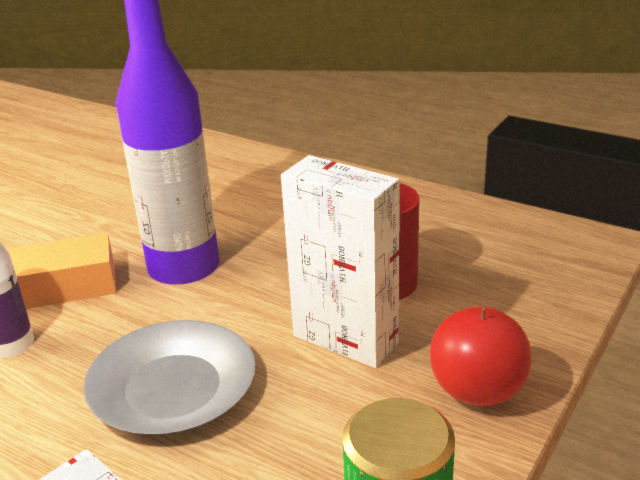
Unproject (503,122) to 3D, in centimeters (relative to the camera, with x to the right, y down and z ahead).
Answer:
(62.0, -39.7, 281.1)

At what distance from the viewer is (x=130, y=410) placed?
681 mm

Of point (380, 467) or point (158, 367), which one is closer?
point (380, 467)

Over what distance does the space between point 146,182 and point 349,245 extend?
22.7 centimetres

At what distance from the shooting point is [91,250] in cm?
83.2

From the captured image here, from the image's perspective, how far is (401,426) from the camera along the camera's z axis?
1.613 ft

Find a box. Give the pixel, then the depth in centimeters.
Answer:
[343, 257], 67.8 centimeters

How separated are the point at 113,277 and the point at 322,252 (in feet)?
0.838

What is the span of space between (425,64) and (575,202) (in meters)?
1.420

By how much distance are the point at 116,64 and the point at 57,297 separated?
11.434 feet

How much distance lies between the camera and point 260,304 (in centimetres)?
80.7

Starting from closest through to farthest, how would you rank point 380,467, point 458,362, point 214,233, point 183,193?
point 380,467
point 458,362
point 183,193
point 214,233

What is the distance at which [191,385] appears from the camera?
0.706 metres

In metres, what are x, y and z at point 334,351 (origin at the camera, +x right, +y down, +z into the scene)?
(0.013, 0.099, 0.740)

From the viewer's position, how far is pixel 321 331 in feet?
2.419

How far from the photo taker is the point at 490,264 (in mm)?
847

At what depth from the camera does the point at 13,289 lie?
0.733 metres
